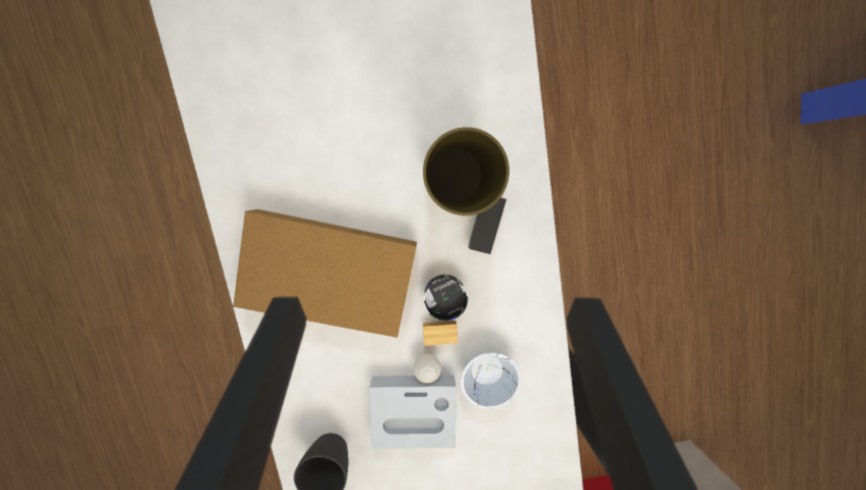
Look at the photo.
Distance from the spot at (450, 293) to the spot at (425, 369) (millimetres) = 117
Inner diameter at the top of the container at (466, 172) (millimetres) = 84
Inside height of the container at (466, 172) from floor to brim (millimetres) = 149
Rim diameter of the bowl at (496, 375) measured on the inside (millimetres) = 83
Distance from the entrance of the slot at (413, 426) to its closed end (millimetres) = 13
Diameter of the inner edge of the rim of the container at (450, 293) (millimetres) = 63
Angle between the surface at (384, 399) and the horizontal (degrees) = 0
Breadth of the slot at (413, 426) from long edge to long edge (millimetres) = 27
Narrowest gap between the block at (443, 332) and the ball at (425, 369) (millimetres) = 12
